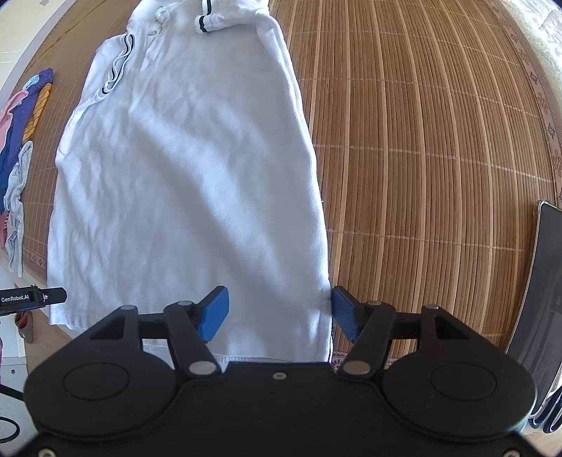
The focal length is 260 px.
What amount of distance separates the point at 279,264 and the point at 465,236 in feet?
0.403

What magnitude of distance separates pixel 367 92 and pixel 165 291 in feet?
0.707

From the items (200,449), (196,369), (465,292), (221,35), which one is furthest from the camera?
(221,35)

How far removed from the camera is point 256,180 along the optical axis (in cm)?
17.6

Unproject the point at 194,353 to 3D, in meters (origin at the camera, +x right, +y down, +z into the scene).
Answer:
(-0.023, 0.031, 0.062)

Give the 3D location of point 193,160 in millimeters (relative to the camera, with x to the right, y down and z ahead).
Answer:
(-68, -57, 193)

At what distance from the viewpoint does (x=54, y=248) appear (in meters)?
0.242

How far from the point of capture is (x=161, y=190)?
20.1cm

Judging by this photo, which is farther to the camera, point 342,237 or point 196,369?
point 342,237

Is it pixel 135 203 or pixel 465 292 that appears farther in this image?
pixel 135 203

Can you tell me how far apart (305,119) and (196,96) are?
4.06 inches

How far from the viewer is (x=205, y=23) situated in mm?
201

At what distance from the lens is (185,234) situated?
190mm

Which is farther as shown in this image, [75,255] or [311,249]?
[75,255]

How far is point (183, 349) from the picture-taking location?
0.063 metres

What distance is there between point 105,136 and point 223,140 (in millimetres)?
167

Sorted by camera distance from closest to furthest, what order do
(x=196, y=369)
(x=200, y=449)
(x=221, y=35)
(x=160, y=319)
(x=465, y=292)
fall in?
(x=200, y=449) → (x=196, y=369) → (x=160, y=319) → (x=465, y=292) → (x=221, y=35)

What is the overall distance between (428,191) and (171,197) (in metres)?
0.188

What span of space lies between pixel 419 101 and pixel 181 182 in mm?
190

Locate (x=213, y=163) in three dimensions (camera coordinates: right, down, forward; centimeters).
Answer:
(-5.0, -5.2, 18.8)

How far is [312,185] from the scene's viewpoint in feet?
0.530

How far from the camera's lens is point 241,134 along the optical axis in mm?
183

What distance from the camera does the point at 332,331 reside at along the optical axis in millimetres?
156
